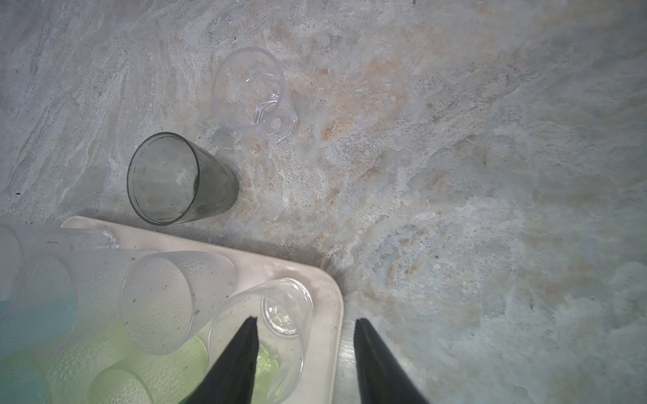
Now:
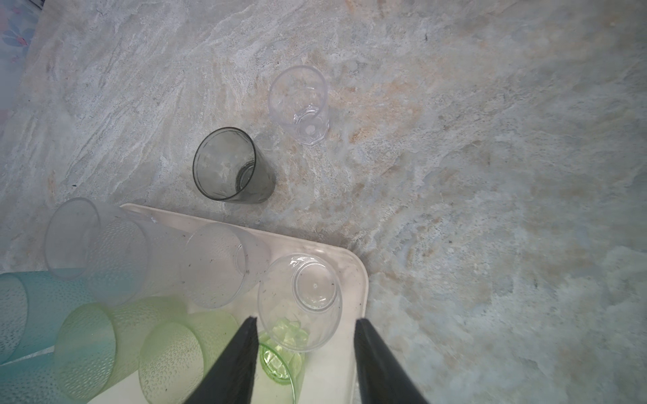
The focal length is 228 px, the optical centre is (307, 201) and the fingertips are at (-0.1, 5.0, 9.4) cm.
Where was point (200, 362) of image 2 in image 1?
out of view
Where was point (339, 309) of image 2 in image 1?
[312, 333]
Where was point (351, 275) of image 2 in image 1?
[326, 296]
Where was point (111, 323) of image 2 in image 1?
[43, 376]
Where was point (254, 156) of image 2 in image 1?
[198, 168]
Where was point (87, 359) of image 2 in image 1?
out of view
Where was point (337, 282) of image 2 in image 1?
[310, 303]
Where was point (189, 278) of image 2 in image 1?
[133, 318]
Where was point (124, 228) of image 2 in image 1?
[46, 265]
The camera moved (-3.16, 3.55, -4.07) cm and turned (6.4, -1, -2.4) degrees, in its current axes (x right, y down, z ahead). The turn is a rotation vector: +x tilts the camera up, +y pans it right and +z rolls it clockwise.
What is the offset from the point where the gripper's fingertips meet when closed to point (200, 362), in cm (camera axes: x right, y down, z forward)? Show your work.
In image 1: out of view, so can't triangulate
Estimated depth ≈ 19.9 cm
Right of the camera ≈ -9.3 cm
Down from the camera ≈ 13.2 cm
From the fingertips = (right, down, depth) - fingertips = (-9.3, 13.2, 19.9) - (-0.1, 5.0, 9.4) = (-9.2, 8.2, 10.5) cm
Between the fingers? no
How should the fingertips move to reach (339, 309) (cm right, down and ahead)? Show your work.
In image 1: (312, 333)
Lens distortion: small
Without the rotation = (312, 333) rotated by (-6.4, 1, 2.4) degrees = (310, 370)
Disparity in y = 370 - 309 = 61 px
Pixels from centre = 370 - 201 = 169 px
Depth = (focal length * move down - pixels from centre * move ahead) / disparity = (228 * 3.55 - 169 * (-4.07)) / 61 = (809.4 - (-687.83)) / 61 = 1497.23 / 61 = 24.5 cm
Right of the camera ≈ 3.5 cm
Down from the camera ≈ 10.9 cm
From the fingertips = (right, down, depth) - fingertips = (3.5, 10.9, 24.5) - (-0.1, 5.0, 9.4) = (3.6, 5.9, 15.1) cm
Between the fingers? no
